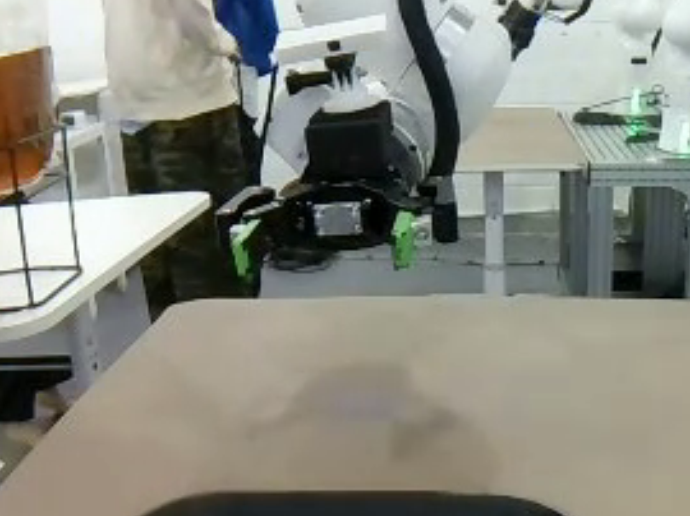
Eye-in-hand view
<question>So how far is the spot at 292,374 from the spot at 11,512 (cm)?</question>
<answer>around 26.2 cm</answer>
<question>The spot at 412,11 or the spot at 555,243: which one is nearer the camera?</question>
<answer>the spot at 412,11</answer>
<question>Identify the one closer to the camera: the spot at 228,394 or the spot at 11,512.</question>
<answer>the spot at 11,512</answer>
